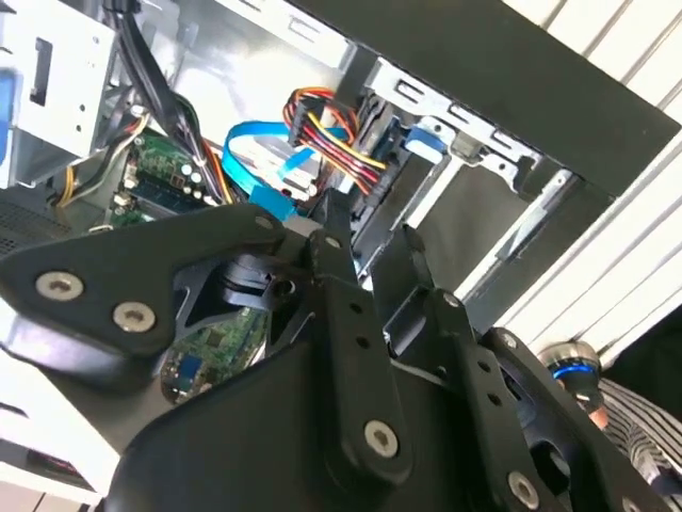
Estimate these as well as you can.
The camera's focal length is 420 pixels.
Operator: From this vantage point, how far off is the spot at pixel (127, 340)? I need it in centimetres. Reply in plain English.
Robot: The spot at pixel (127, 340) has a depth from the camera of 6.5 centimetres.
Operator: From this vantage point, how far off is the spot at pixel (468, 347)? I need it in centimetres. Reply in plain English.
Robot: The spot at pixel (468, 347) has a depth from the camera of 10.0 centimetres.
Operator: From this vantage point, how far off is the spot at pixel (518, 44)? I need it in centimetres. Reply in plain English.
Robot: The spot at pixel (518, 44) has a depth from the camera of 15.4 centimetres.
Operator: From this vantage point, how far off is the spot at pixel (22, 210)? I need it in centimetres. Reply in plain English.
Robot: The spot at pixel (22, 210) has a depth from the camera of 34.1 centimetres.
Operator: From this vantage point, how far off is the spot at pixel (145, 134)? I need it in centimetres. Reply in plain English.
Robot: The spot at pixel (145, 134) has a depth from the camera of 33.9 centimetres.
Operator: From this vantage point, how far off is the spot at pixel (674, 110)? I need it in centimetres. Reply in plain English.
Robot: The spot at pixel (674, 110) has a depth from the camera of 32.9 centimetres.
